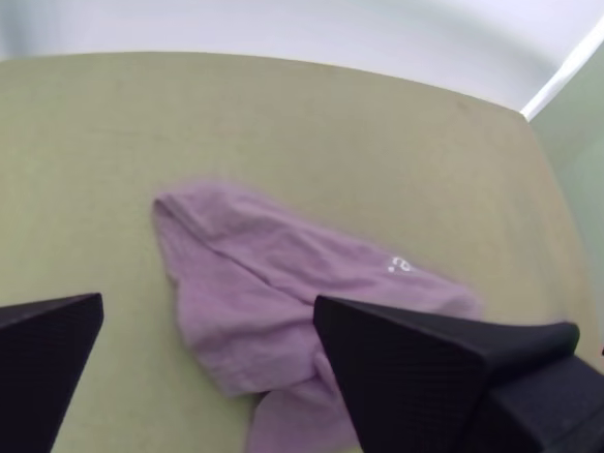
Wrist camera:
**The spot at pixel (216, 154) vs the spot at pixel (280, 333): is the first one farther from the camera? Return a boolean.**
True

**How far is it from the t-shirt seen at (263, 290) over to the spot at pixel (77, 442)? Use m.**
0.200

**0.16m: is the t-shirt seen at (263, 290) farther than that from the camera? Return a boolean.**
True

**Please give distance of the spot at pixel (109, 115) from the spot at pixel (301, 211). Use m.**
0.235

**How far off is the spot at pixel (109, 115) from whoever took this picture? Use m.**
0.334

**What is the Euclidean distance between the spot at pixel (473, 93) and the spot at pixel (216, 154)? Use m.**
0.771

